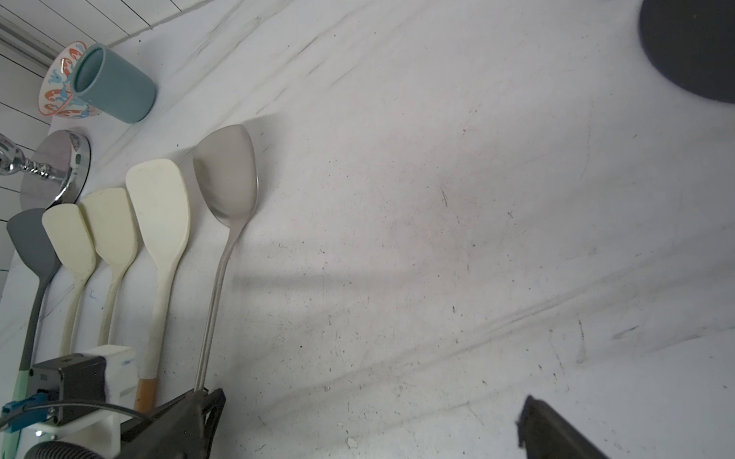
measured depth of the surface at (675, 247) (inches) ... 8.2
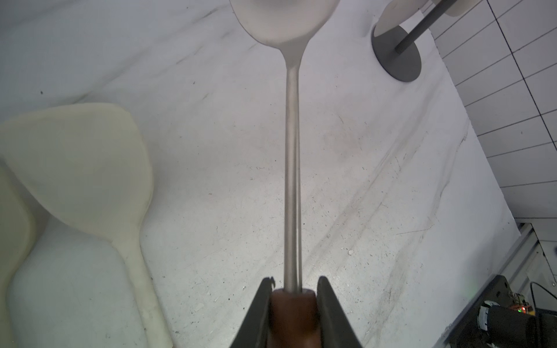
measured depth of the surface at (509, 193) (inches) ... 19.9
